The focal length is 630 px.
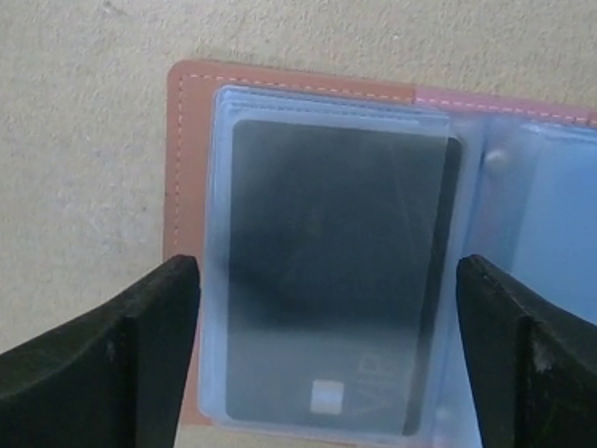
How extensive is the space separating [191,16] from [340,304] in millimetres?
81

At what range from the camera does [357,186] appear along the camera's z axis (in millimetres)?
155

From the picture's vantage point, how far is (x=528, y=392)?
97 millimetres

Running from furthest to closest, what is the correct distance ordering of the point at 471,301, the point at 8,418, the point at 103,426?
the point at 471,301, the point at 103,426, the point at 8,418

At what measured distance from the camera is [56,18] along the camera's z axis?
0.508 feet

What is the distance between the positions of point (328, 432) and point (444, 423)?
0.110 ft

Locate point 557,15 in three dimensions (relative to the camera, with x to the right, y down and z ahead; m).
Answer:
(0.060, -0.048, 0.140)

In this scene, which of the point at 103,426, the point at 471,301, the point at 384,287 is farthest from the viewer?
the point at 384,287

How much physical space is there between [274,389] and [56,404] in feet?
0.350

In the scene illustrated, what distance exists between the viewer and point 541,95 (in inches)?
5.79

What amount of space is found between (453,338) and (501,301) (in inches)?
2.21

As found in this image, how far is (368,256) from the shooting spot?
0.160 m

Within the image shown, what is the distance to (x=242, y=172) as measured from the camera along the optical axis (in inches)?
6.29

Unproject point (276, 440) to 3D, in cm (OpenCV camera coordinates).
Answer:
(-0.7, 6.5, 19.2)

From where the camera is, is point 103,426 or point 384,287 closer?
point 103,426

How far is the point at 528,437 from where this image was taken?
0.097 metres

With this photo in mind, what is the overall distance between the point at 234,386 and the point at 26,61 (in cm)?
10.2

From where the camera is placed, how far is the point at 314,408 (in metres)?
0.180

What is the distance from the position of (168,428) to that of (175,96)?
0.259ft

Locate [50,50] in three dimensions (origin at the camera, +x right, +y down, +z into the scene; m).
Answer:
(-0.062, -0.043, 0.158)

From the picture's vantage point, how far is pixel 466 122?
0.490 feet

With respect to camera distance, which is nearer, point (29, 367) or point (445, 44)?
point (29, 367)

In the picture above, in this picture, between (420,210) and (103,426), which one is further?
(420,210)
